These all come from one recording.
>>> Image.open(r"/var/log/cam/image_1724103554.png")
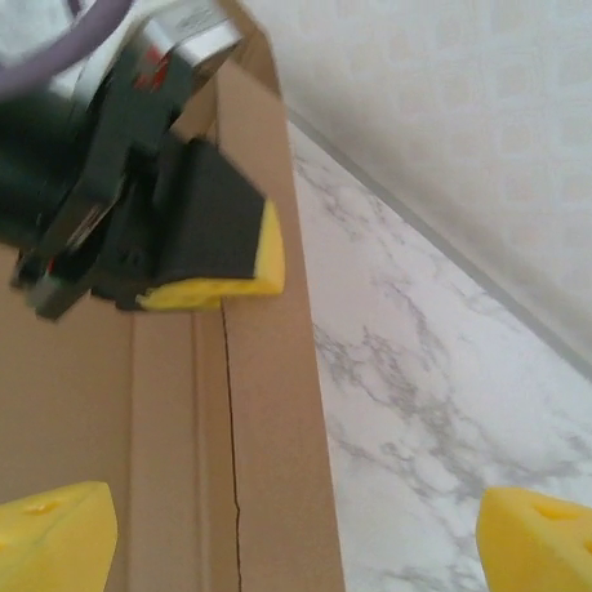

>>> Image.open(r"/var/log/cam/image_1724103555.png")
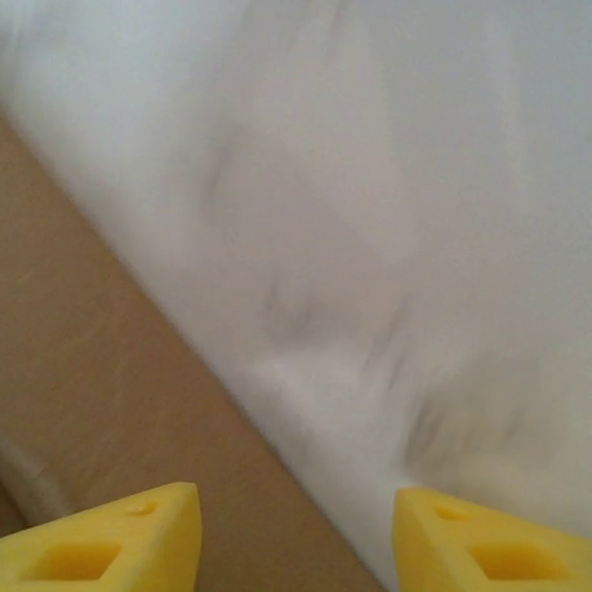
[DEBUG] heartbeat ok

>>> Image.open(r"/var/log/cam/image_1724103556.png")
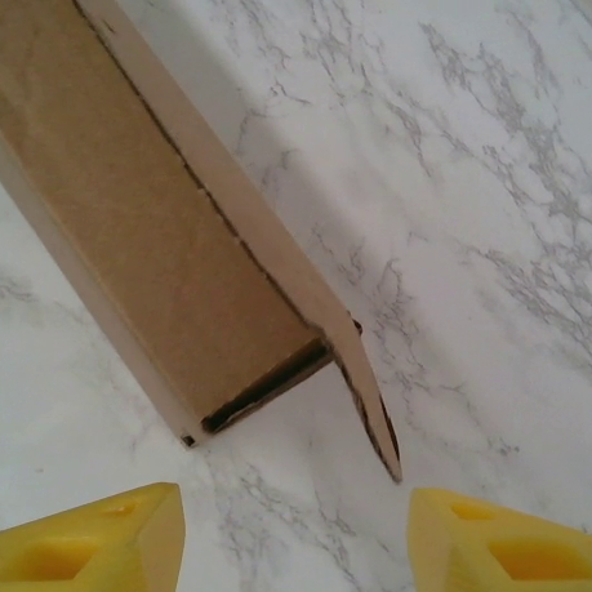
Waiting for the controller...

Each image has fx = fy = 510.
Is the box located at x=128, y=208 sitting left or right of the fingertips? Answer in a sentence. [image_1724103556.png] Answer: Relative to the end effector, the box located at x=128, y=208 falls on the left.
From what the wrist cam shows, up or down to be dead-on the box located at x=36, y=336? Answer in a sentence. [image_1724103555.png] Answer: To face the box located at x=36, y=336 head-on, the arm should shift in its camera frame up.
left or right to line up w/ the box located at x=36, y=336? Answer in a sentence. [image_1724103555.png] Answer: In the photo, the box located at x=36, y=336 is found to the left of the gripper.
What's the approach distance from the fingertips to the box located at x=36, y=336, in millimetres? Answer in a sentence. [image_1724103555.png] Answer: The fingertips would draw even with the box located at x=36, y=336 after a forward move of 29mm.
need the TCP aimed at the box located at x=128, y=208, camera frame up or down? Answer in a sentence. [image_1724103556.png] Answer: Pointing the TCP at the box located at x=128, y=208 means moving it in the image up.
